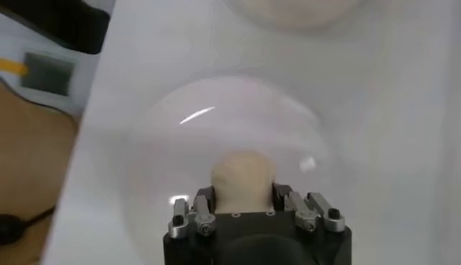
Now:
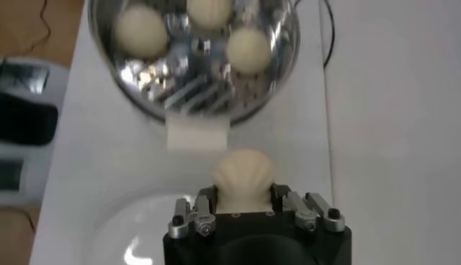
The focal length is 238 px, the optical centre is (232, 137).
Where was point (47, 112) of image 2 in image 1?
[100, 16]
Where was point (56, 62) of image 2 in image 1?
out of view
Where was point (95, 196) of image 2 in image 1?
[157, 73]
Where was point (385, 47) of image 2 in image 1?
out of view
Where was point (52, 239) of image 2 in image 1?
[105, 111]
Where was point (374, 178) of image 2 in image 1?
out of view
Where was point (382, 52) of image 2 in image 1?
out of view
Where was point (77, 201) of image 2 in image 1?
[136, 74]
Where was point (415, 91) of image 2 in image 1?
out of view
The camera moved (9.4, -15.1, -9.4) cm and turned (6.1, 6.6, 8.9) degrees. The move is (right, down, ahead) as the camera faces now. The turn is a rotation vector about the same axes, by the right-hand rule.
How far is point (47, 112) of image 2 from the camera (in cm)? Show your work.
In image 1: (100, 16)
Lens distortion: small
Corrected for the turn = (100, 16) rotated by (-6.1, -6.6, -8.9) degrees = (52, 63)
Shift in y = 63 − 112 = -49 px
Pixels from centre = 63 − 137 = -74 px
Depth = (focal length × move down − pixels from centre × move ahead) / shift = (238 × (-15.1) − (-74) × (-9.4)) / (-49) = (-3593.8 − 695.6) / (-49) = -4289.4 / (-49) = 87.5 cm
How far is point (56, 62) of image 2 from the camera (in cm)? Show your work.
In image 1: out of view, so can't triangulate
Estimated depth ≈ 116.2 cm
